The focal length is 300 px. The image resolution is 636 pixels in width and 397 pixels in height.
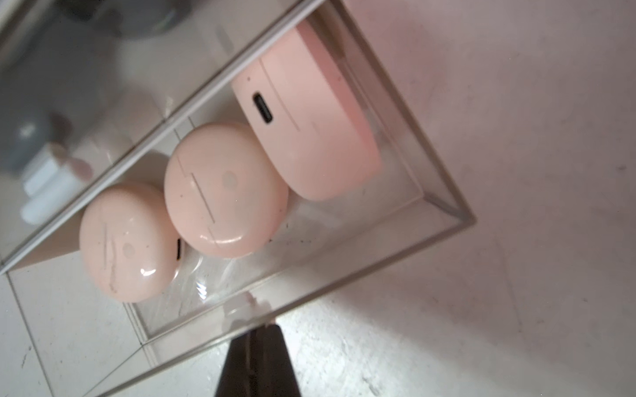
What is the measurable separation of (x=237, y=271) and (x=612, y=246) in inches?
5.04

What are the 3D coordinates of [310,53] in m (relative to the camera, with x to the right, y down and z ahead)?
(-0.002, -0.033, 0.072)

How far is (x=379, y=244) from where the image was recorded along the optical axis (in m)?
0.12

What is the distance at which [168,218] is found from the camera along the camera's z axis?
109mm

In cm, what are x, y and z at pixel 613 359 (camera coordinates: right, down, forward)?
(8.8, 4.5, 11.3)

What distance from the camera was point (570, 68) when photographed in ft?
0.34

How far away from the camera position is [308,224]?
0.12 meters

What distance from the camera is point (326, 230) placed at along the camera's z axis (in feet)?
0.40

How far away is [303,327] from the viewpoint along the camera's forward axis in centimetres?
13.0

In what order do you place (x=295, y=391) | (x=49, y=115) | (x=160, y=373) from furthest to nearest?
(x=160, y=373), (x=295, y=391), (x=49, y=115)

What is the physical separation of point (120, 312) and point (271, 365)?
119mm

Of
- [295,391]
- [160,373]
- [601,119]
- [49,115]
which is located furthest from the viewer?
[160,373]

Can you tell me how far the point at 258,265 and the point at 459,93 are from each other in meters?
0.10

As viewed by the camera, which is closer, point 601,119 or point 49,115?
point 49,115

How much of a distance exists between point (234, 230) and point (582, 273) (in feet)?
0.36

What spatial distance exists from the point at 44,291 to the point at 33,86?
0.18 m

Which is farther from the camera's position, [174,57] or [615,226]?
[615,226]

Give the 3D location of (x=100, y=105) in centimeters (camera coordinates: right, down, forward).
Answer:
(-4.6, -1.8, 5.5)

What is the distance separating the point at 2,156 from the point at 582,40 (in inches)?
6.20

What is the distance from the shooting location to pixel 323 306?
0.416ft

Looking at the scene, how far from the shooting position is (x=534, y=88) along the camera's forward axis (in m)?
0.11

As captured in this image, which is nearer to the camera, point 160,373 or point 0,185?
point 0,185

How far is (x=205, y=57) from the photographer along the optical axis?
0.206 feet
